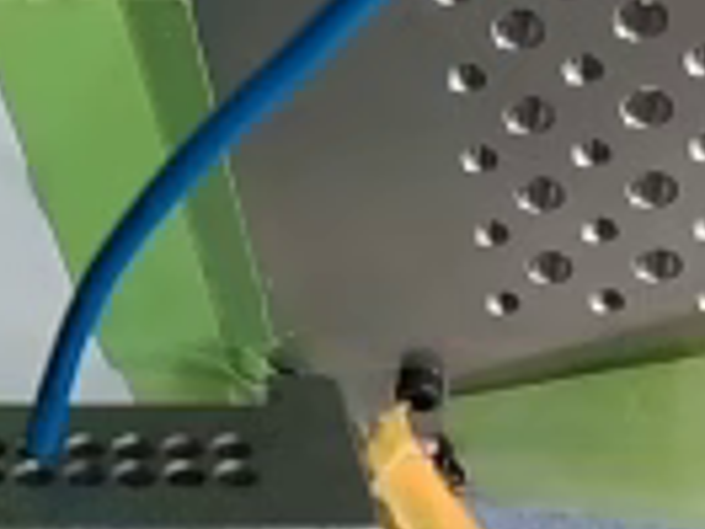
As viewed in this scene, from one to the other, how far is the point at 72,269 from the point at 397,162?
3.22 inches

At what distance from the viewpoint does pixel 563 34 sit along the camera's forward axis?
29.9cm

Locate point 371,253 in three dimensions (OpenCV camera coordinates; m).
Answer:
(0.004, -0.002, 0.345)

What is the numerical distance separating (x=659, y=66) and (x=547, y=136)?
2.5cm

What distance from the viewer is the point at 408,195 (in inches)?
13.05

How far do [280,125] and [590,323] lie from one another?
80 mm

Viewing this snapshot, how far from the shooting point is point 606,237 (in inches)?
13.18

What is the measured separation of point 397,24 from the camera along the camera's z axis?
30.1cm

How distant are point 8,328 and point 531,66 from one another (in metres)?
0.146

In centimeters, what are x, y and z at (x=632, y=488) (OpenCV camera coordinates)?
(6.1, 5.0, 37.7)

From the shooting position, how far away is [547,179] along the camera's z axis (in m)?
0.325

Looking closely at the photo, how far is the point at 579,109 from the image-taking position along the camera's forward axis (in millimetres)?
311

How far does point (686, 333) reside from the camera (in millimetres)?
350

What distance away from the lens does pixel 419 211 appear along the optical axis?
0.335 metres

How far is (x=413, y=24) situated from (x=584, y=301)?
3.07 inches

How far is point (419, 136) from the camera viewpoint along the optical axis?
32.1 centimetres

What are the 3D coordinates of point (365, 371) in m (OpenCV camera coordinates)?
(0.003, 0.024, 0.374)

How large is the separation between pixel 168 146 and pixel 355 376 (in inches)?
3.08
